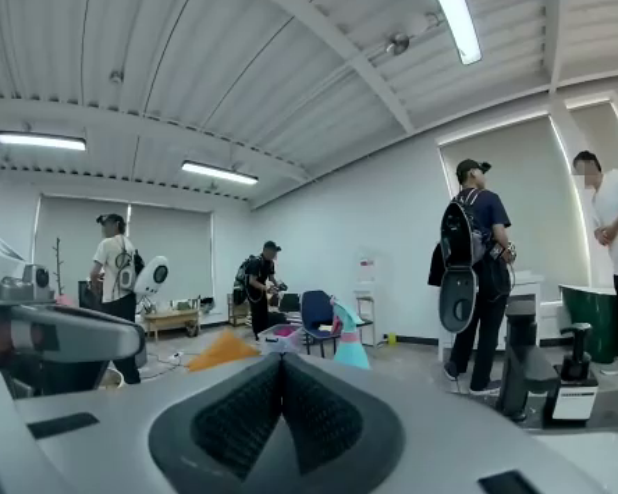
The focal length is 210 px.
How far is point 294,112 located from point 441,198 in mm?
2105

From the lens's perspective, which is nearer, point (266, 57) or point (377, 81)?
point (266, 57)

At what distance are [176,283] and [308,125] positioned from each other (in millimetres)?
3757

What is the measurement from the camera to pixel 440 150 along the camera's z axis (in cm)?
250.3

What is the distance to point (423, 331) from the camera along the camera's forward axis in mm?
2498

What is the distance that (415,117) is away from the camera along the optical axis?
2.424 m

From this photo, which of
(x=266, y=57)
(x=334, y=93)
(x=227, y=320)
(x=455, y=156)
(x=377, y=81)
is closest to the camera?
(x=266, y=57)

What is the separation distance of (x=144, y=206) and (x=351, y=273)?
4.120 metres

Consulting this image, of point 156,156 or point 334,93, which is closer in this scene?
point 334,93

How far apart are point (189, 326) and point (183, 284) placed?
3.037 ft

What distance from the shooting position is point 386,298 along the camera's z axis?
2884 millimetres

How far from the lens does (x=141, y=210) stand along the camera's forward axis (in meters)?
3.354

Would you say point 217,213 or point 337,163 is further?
point 217,213

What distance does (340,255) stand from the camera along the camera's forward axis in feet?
11.308

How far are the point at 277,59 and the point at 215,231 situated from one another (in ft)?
11.926

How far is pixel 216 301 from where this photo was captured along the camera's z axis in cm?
418.9

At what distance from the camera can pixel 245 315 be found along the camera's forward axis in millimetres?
4330

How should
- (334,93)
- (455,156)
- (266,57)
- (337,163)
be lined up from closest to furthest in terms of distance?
(266,57), (334,93), (455,156), (337,163)

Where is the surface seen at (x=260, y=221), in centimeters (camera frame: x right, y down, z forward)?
(-113.8, -60.4, 489.3)

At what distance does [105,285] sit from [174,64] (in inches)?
83.17

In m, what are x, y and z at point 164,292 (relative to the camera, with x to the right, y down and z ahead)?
(-2.839, 0.924, 3.534)

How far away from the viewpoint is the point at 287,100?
2.072 meters

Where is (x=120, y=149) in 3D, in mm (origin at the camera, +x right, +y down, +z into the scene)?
(-2705, -1462, 2187)
